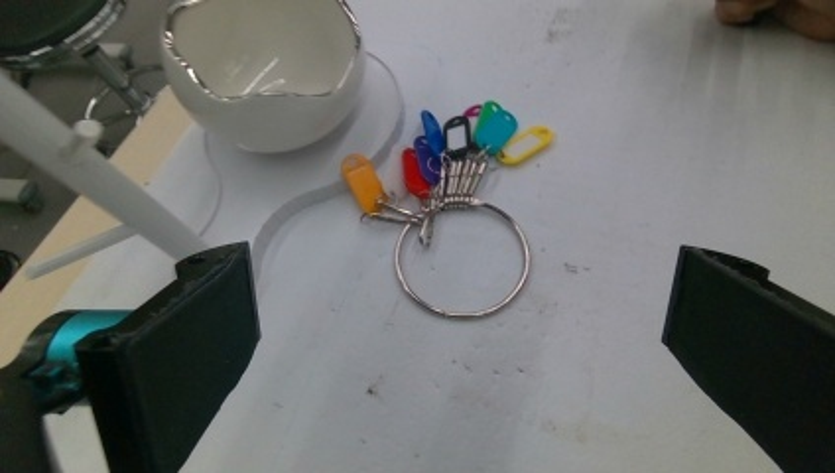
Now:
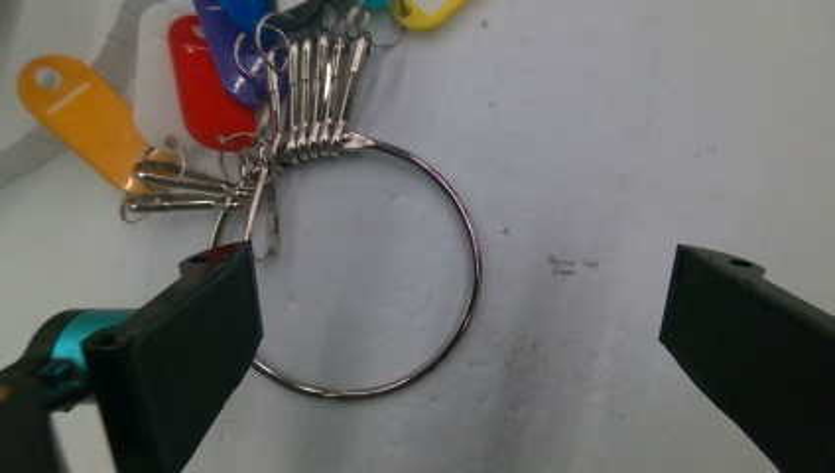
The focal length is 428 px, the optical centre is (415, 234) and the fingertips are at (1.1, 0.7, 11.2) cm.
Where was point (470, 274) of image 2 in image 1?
[523, 265]
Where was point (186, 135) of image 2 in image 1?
[400, 190]
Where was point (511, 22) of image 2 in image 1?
[550, 165]
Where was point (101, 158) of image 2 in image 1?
[361, 195]
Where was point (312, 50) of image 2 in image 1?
[462, 164]
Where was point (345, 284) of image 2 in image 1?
[461, 264]
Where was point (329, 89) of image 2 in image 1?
[467, 180]
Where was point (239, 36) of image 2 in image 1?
[429, 158]
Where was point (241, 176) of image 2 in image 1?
[420, 211]
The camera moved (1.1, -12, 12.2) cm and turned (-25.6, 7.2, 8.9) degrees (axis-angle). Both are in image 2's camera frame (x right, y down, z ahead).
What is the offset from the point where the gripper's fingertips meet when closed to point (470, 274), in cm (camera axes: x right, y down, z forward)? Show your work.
In image 1: (523, 265)
Lens distortion: small
Corrected for the turn = (523, 265) rotated by (25.6, -7.2, -8.9) degrees = (461, 54)
Parallax in y = 54 - 274 = -220 px
Pixels from centre = 54 - 234 = -180 px
Depth = (focal length × move down - pixels from centre × move ahead) / parallax = (428 × (-12) - (-180) × 12.2) / (-220) = (-5136 - (-2196)) / (-220) = -2940 / (-220) = 13.4 cm
Right of the camera = (x - centre x) × depth / focal length = (470 - 415) × 13.4 / 428 = 1.7 cm
Down from the camera = (y - centre y) × depth / focal length = (274 - 234) × 13.4 / 428 = 1.3 cm
Offset = (right, down, depth) - fingertips = (1.7, 1.3, 13.4) - (1.1, 0.7, 11.2) = (0.6, 0.6, 2.2) cm
Between the fingers? no
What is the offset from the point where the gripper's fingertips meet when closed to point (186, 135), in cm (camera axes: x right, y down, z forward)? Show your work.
In image 1: (400, 190)
Lens distortion: small
Corrected for the turn = (400, 190) rotated by (25.6, -7.2, -8.9) degrees = (313, -21)
Parallax in y = -21 - 135 = -156 px
Pixels from centre = -21 - 234 = -255 px
Depth = (focal length × move down - pixels from centre × move ahead) / parallax = (428 × (-12) - (-255) × 12.2) / (-156) = (-5136 - (-3111)) / (-156) = -2025 / (-156) = 13.0 cm
Right of the camera = (x - centre x) × depth / focal length = (186 - 415) × 13.0 / 428 = -7.0 cm
Down from the camera = (y - centre y) × depth / focal length = (135 - 234) × 13.0 / 428 = -3.0 cm
Offset = (right, down, depth) - fingertips = (-7.0, -3.0, 13.0) - (1.1, 0.7, 11.2) = (-8.1, -3.7, 1.8) cm
Between the fingers? no
